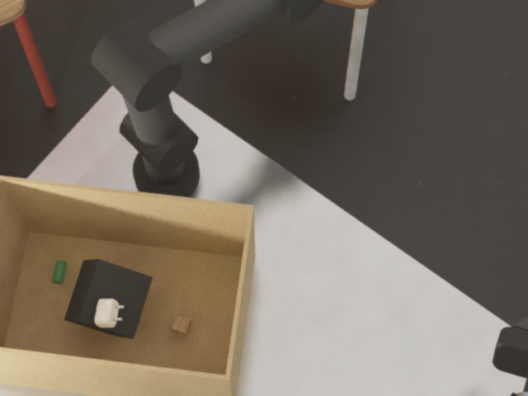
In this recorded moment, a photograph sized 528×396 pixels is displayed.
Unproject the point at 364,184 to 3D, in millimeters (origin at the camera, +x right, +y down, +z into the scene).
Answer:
(245, -33, 2821)

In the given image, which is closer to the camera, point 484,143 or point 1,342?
point 1,342

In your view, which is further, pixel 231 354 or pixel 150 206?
pixel 150 206

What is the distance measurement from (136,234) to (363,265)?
0.370 meters

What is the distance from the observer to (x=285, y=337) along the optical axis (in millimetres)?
1827

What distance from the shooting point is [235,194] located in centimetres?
192.1

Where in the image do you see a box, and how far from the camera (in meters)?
(108, 286), 1.728 meters

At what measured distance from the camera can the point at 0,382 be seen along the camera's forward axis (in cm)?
178.9

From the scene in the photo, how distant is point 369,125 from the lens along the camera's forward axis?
9.454 ft

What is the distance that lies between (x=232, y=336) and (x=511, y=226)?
4.411 feet

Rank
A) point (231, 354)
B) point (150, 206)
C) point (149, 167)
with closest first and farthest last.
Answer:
point (231, 354) < point (150, 206) < point (149, 167)

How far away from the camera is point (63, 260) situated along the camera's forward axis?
1874 millimetres

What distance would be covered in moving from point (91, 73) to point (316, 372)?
1381 mm

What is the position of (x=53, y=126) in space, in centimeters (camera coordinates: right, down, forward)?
(-52.7, -17.8, 288.4)

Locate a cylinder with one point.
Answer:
(59, 271)

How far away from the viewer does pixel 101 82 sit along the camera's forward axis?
9.617 feet

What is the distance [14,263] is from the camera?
1.824 meters

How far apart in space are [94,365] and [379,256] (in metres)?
0.523

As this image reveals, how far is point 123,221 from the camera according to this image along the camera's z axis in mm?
1791
